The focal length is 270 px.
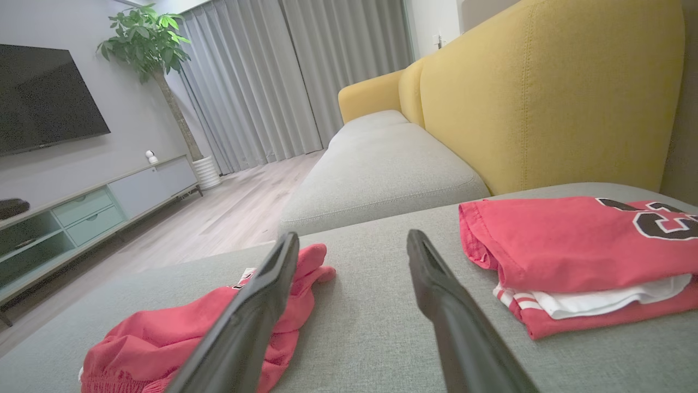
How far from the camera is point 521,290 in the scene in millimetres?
223

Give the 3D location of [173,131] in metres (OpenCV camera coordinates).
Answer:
(-2.140, -1.063, 3.222)

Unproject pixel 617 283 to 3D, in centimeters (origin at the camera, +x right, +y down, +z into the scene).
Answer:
(21.0, 5.1, 20.2)

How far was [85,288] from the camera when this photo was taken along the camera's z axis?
153.6 centimetres

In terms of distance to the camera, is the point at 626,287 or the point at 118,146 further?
the point at 118,146

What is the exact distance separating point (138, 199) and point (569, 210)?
282.5 centimetres

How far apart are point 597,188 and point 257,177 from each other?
324.0 cm

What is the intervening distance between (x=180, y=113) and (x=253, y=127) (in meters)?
0.928

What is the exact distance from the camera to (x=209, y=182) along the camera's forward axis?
3.315m

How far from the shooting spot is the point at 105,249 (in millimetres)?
2162

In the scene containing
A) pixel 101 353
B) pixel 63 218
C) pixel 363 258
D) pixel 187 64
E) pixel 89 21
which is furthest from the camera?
pixel 187 64

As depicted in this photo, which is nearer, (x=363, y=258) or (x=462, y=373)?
(x=462, y=373)

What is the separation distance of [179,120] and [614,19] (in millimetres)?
3745

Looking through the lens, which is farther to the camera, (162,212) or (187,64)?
(187,64)

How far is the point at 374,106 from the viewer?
8.944 feet

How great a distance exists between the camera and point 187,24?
10.703 ft

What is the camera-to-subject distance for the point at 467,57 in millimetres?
699

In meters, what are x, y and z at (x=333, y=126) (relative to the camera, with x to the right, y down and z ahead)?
(-0.223, -1.275, 3.731)

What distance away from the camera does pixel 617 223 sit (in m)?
0.244

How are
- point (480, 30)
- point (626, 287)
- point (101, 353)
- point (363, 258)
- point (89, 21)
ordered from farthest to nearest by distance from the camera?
point (89, 21) → point (480, 30) → point (363, 258) → point (101, 353) → point (626, 287)

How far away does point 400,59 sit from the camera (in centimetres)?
334.1

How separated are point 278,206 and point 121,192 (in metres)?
1.330

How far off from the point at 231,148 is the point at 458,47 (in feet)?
12.494
